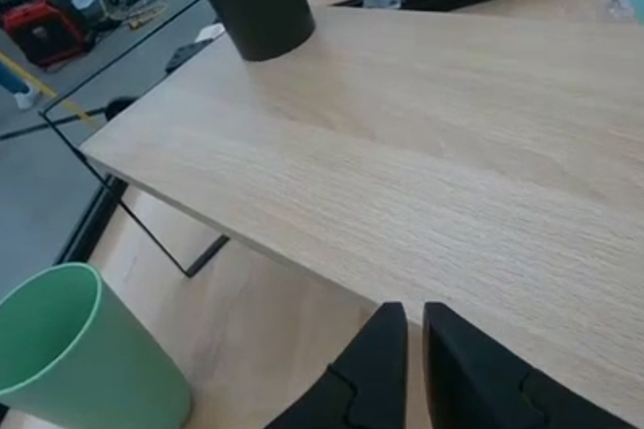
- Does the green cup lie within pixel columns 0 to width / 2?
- Yes.
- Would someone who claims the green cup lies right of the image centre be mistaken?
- Yes.
